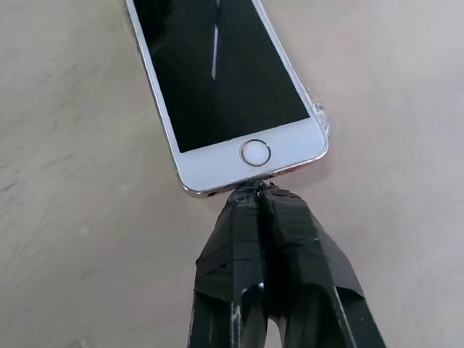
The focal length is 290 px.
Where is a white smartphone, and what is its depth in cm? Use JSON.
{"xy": [241, 121], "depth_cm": 11.2}
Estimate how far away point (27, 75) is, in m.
0.12
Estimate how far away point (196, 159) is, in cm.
10.8
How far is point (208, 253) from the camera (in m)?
0.07
